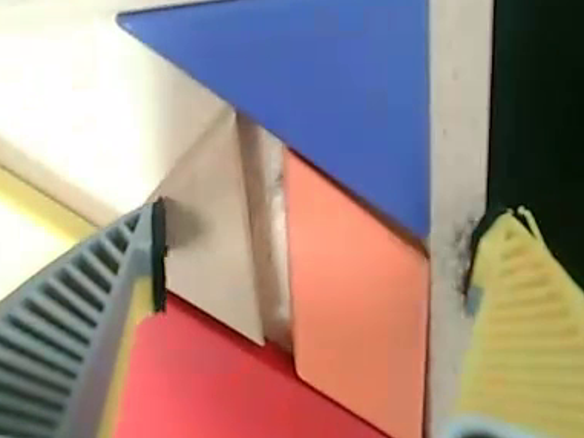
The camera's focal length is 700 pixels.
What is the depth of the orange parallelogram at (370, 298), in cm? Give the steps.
Physical size ≈ 2.5 cm
Edges: (290, 303), (428, 296)
Size in pixels = sqrt((428 - 290)^2 + (303 - 296)^2) = 138 px
Depth = focal length * physical size / size in pixels = 700 * 2.5 / 138 = 12.7 cm
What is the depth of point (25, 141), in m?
0.122
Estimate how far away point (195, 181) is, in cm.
12.2
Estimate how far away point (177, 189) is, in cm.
12.3
